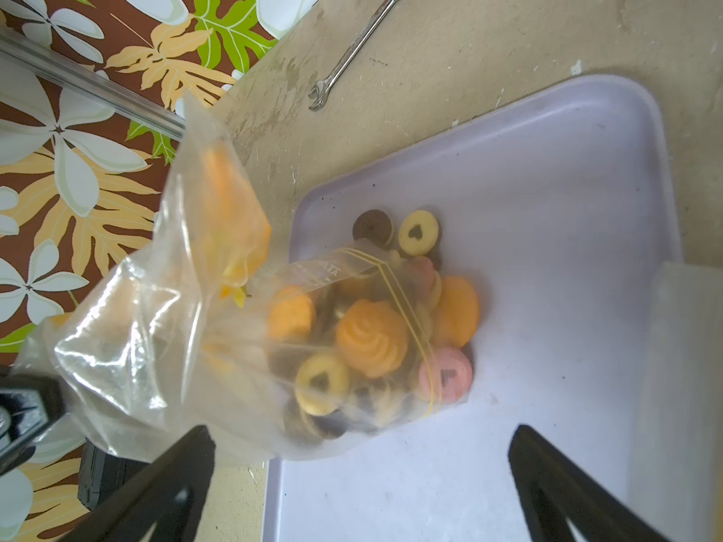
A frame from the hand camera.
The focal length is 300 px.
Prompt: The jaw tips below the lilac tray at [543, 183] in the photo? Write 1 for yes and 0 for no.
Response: 1

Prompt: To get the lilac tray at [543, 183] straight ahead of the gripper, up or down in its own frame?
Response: up

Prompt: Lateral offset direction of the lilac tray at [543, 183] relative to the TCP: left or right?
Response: right

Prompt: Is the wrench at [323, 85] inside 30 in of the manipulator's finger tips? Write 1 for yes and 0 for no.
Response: 1

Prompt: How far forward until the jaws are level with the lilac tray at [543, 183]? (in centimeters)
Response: 11.0 cm

